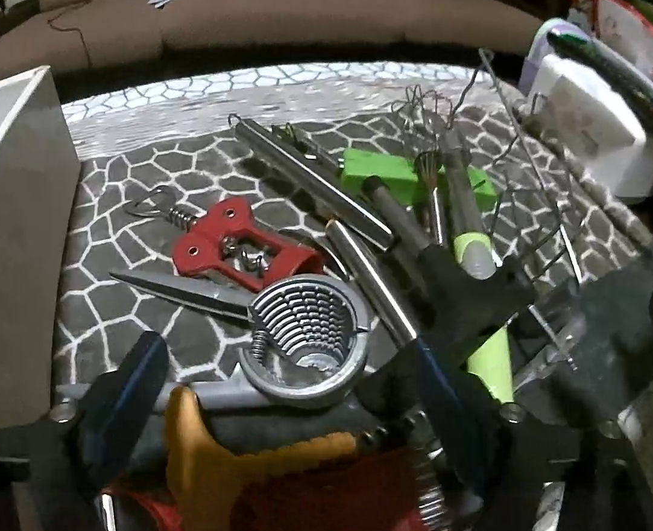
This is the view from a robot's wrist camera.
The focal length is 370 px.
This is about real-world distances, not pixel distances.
1. Say how far pixel (590,181) is from pixel (384,218).
0.247 metres
2. Say how far pixel (574,171) is from pixel (410,56).
0.758 metres
3. Say how far pixel (226,124) is from pixel (451,282).
0.255 metres
4. depth check: pixel (226,124) beyond pixel (384,218)? Yes or no?
Yes
5. Judge whether pixel (574,171) lies more than 0.61 metres away from the camera. Yes or no?
No
6. What's the distance to pixel (590,181) from the camera position?
0.292 metres
7. Estimate the depth separation of pixel (410,56) relative to pixel (170,501).
0.764 metres
